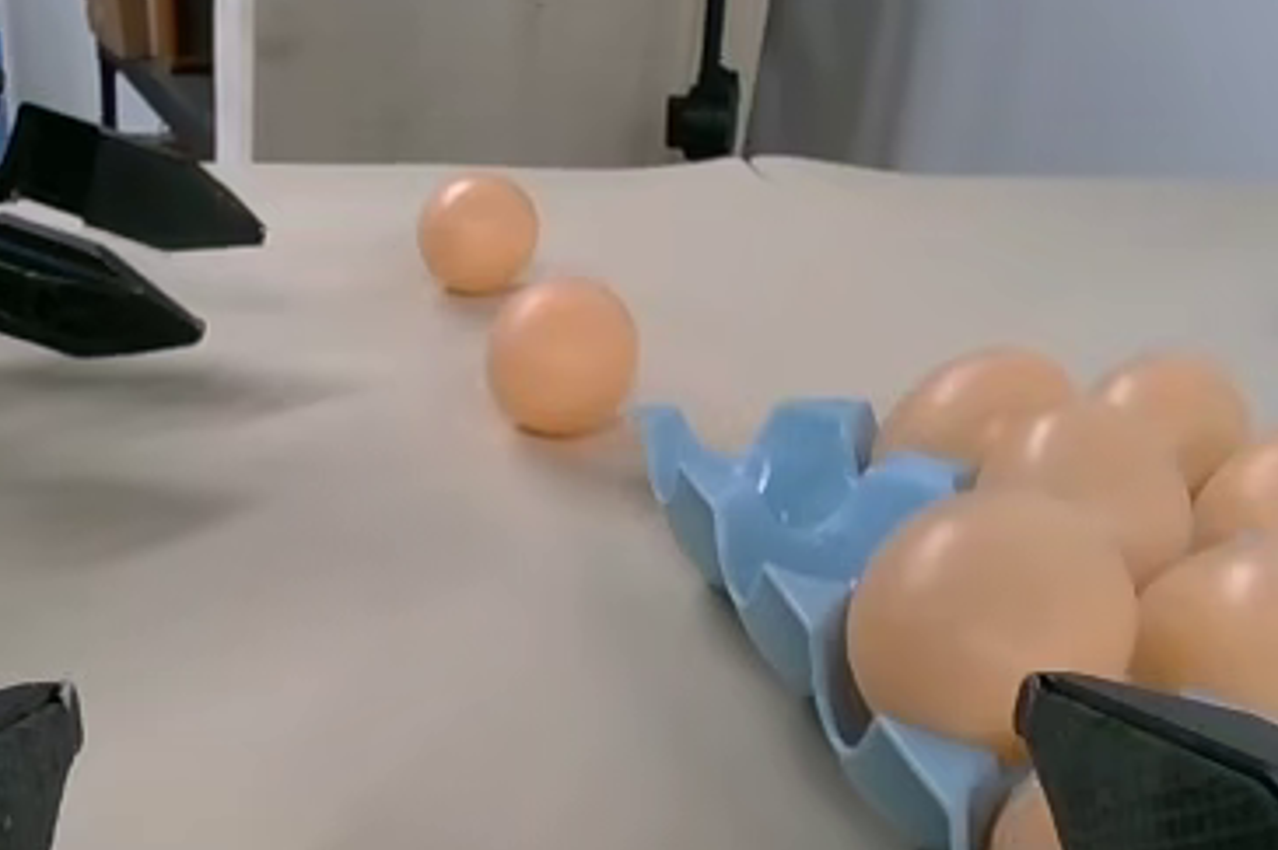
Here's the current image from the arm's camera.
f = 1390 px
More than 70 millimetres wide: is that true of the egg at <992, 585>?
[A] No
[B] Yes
A
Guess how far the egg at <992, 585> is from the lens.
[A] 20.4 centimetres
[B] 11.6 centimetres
A
